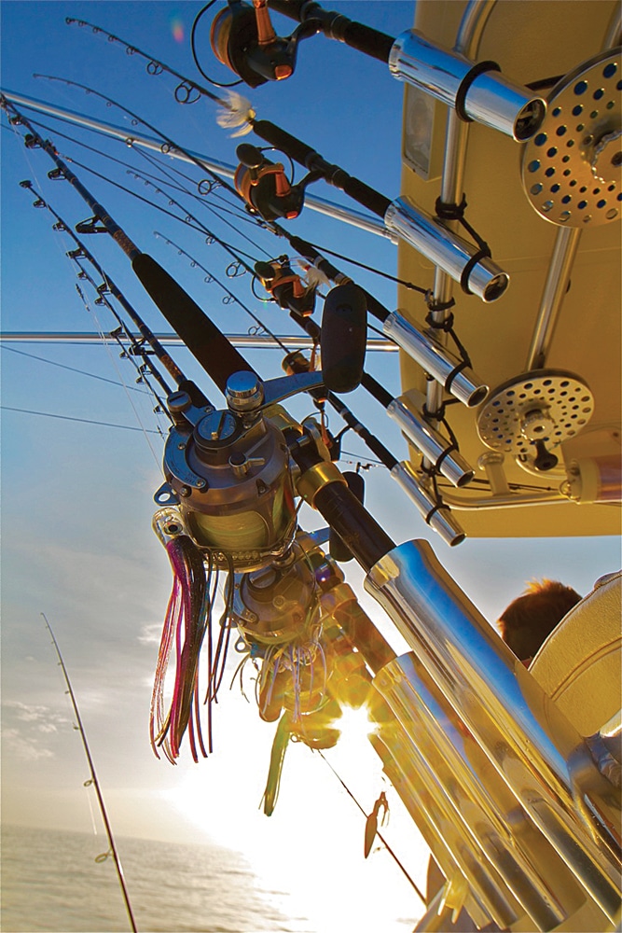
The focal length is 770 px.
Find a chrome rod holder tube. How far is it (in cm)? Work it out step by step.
Position in the image: (445, 824)
Edges: (385, 727), (508, 925)
Span in pixels = √((508 - 385)² + (925 - 727)²) = 233 px
Physical span ≈ 21.7 cm
Depth = focal length · physical span / span in pixels = 770 · 21.7 / 233 = 71.7 cm
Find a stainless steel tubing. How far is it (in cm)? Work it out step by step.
Position in the image: (467, 87)
Edges: (393, 46), (540, 126)
Span in pixels = √((540 - 393)² + (126 - 46)²) = 167 px
Physical span ≈ 19.0 cm
Depth = focal length · physical span / span in pixels = 770 · 19.0 / 167 = 87.6 cm
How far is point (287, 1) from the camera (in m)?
1.01
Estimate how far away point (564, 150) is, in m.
0.97
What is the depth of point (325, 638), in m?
1.30
